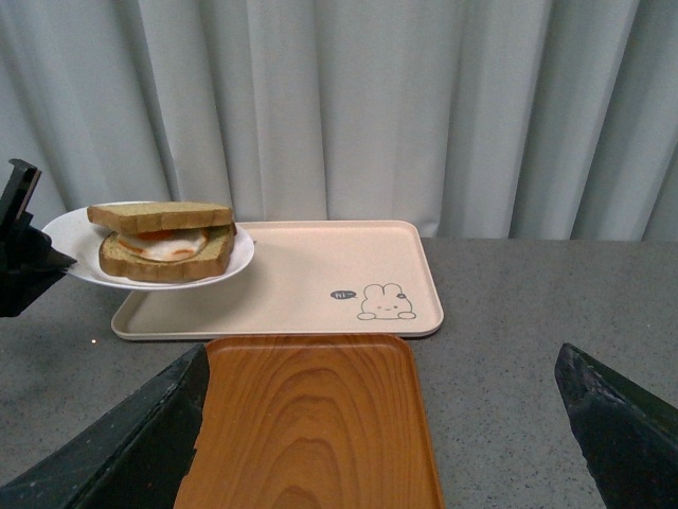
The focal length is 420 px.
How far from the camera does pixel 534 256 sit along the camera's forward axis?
604mm

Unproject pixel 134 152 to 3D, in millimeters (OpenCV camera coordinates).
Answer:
(-297, -155, 606)

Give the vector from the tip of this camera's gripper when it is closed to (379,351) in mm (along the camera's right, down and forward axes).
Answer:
(33, 73, 337)

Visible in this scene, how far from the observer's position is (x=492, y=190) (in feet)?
2.03

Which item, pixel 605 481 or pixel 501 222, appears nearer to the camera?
pixel 605 481

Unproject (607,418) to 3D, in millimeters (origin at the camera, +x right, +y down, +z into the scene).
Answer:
(53, 31, 82)

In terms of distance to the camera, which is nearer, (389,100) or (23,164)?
(23,164)

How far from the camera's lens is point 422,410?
14.53 inches

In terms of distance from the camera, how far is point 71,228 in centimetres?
46.4

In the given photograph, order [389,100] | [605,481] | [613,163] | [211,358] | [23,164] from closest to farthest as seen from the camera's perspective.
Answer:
1. [605,481]
2. [23,164]
3. [211,358]
4. [389,100]
5. [613,163]

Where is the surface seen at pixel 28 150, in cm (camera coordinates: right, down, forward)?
(-46.3, -16.2, 62.0)

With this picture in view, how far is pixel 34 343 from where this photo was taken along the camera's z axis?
18.16 inches

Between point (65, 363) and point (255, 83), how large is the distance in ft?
1.29

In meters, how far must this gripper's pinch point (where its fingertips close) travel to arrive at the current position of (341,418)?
0.29

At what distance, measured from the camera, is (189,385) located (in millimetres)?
87

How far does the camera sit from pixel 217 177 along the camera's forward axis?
0.62 metres

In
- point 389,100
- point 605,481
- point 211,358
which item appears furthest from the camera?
point 389,100

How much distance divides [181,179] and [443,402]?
469 millimetres

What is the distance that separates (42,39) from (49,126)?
125mm

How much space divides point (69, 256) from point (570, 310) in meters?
0.55

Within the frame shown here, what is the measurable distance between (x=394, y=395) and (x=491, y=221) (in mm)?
362

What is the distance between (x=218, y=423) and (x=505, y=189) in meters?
0.49

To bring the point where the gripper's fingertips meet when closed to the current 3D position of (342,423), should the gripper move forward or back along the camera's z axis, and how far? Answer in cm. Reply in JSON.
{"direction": "forward", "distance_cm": 26.4}

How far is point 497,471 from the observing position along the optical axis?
0.33 meters

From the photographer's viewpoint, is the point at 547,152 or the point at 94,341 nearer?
the point at 94,341

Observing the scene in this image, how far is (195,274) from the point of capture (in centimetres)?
42.9

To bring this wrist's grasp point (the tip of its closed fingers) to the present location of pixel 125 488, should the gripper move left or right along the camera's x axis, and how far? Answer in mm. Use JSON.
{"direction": "left", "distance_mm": 43}
